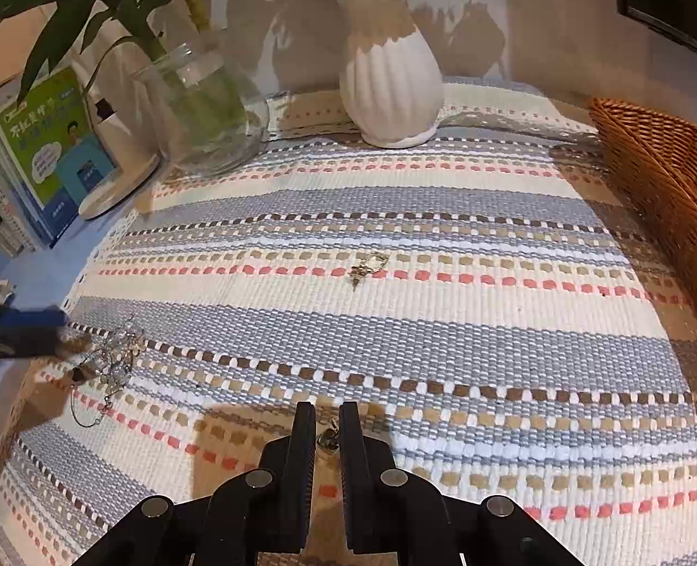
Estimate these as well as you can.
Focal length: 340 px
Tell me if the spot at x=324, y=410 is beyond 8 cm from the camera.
yes

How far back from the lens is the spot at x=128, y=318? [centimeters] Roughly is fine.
Roughly 22 cm.

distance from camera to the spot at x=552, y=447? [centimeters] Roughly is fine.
12 cm.

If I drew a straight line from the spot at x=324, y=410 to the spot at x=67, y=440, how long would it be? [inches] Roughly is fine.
Just about 8 in.

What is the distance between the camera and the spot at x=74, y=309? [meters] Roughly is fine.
0.25 m from the camera.

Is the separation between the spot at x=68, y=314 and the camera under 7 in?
no

